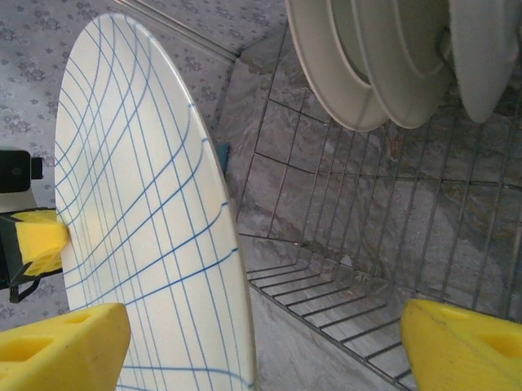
Up or down in my own frame, to aim at the cream plate seen at [397, 32]?
Shift up.

After going 20 inches forward, am I still short of the dish rack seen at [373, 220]?
no

What is the lateral distance, with direction, from the gripper tips to the cream plate seen at [397, 32]?
Looks like 3.8 inches to the right.

Is the gripper to the left of the dish rack in the image?
yes

Along the gripper's pointing direction, would the cream plate seen at [397, 32] lie beyond a 5 inches advance?
yes

